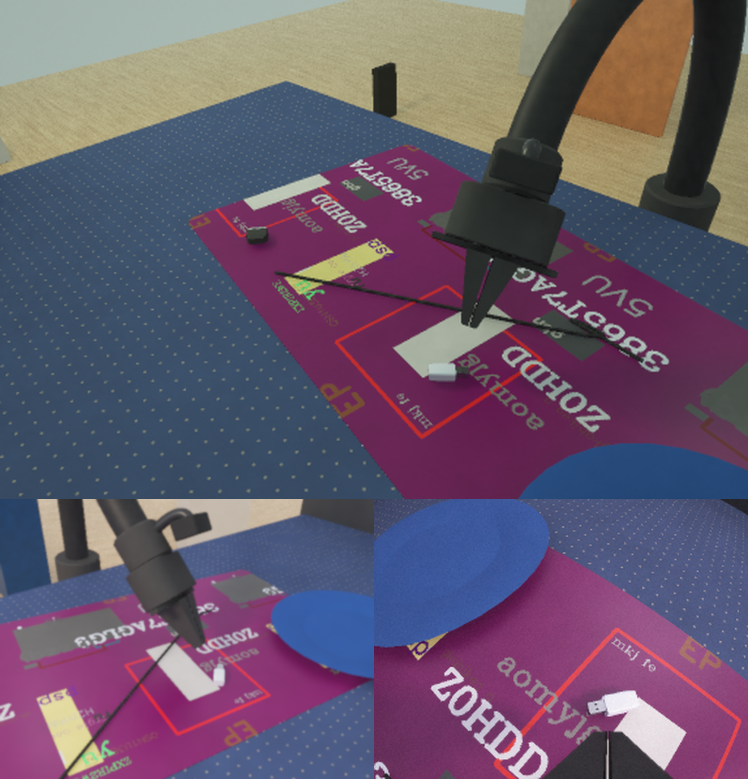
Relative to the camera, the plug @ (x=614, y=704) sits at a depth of 16.3 cm.
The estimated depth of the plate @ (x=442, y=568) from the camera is 24.5 cm.
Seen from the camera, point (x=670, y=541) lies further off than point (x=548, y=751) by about 14.3 cm.
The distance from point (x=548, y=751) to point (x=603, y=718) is 4.5 cm.
